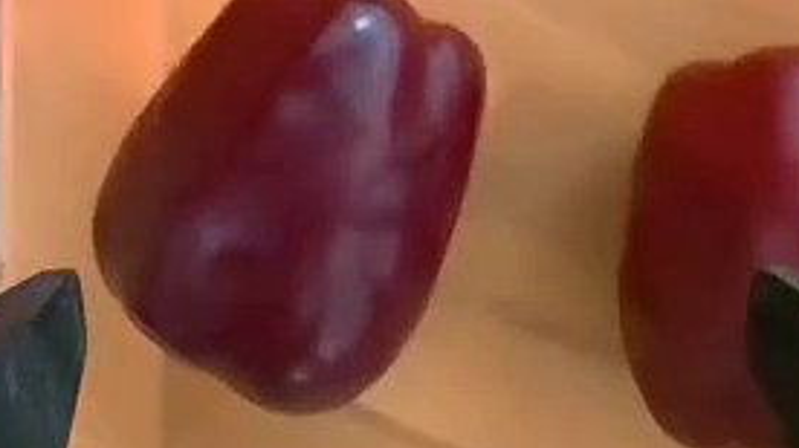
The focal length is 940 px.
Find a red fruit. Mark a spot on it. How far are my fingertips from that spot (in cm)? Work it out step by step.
Where the fingertips would meet: pixel (439, 311), depth ≈ 10.9 cm
Red fruit: pixel (288, 174), depth ≈ 16.5 cm
Forward = object depth - fingertip depth = 16.5 - 10.9 = 5.6 cm
Right of the fingertips ≈ -2.1 cm
Down from the fingertips ≈ -1.4 cm
Total distance = √(forward² + right² + down²) = √(5.6² + (-2.1)² + (-1.4)²) = 6.1 cm
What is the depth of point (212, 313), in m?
0.167
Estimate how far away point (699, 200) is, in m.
0.181
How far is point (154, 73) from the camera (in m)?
0.231
